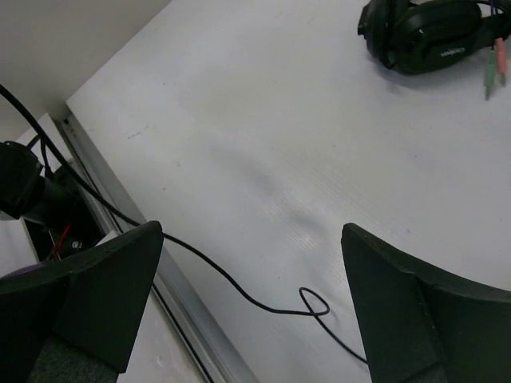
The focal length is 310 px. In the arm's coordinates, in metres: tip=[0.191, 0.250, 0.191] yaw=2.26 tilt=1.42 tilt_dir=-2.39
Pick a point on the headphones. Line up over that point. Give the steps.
Headphones: pixel (413, 39)
Going straight down, the gripper lands at: (329, 299)
Offset right in the picture ≈ 0.124 m
Offset up in the picture ≈ 0.232 m
Picture right, in the arm's axes = (cos(yaw), sin(yaw)) = (cos(2.26), sin(2.26)) = (-0.636, 0.772)
Picture up, in the arm's axes = (-sin(yaw), cos(yaw)) = (-0.772, -0.636)
Move = offset right × picture right + offset up × picture up = 0.124 × (-0.636, 0.772) + 0.232 × (-0.772, -0.636) = (-0.258, -0.052) m
Goal = tip + move = (0.191, 0.250) + (-0.258, -0.052) = (-0.067, 0.198) m
Distance to move = √((-0.258)² + (-0.052)²) = 0.263 m
Lined up before moving (within 0.02 m)? 0.263 ≥ 0.02, so no
